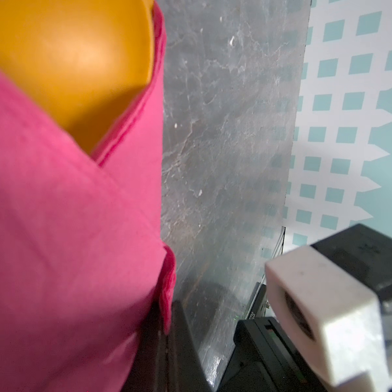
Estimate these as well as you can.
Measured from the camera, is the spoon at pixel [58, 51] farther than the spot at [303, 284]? No
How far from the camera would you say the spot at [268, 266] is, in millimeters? 95 millimeters
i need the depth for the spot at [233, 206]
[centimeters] 20.1 centimeters
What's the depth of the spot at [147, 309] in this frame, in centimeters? 8.1 centimeters
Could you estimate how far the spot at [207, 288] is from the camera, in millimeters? 177 millimeters
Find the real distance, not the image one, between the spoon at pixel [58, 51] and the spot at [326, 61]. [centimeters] 55.7 centimeters
